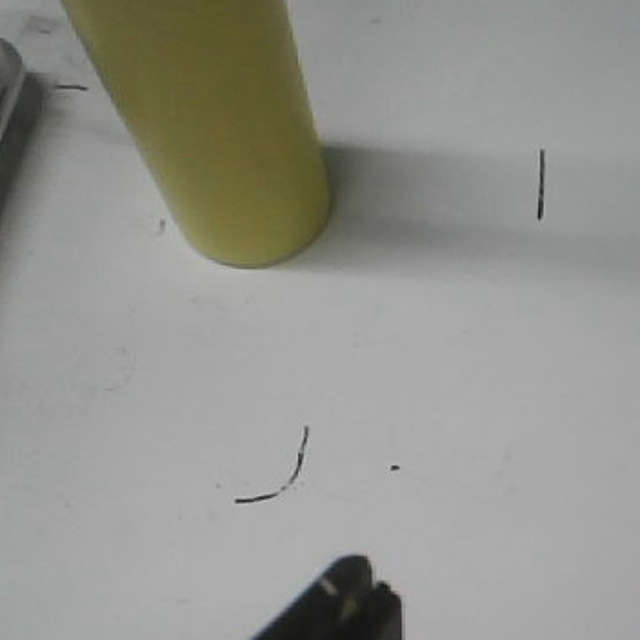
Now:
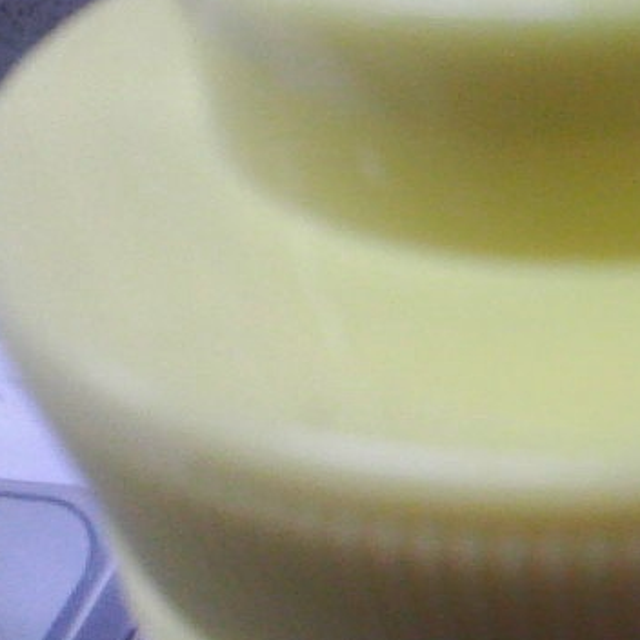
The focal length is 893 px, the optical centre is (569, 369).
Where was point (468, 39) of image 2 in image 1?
out of view
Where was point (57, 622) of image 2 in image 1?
out of view
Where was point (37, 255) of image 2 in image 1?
out of view
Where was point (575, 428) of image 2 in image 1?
out of view
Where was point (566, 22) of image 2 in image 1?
out of view
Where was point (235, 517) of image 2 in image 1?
out of view
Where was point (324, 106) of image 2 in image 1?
out of view
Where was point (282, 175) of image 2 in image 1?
out of view
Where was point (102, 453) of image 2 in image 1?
out of view
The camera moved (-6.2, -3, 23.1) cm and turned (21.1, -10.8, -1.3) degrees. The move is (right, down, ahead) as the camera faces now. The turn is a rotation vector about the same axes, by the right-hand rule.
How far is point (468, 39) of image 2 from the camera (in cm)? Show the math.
In image 1: out of view, so can't triangulate
Depth ≈ 6.5 cm
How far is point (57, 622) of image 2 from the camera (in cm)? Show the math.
In image 1: out of view, so can't triangulate
Depth ≈ 17.8 cm
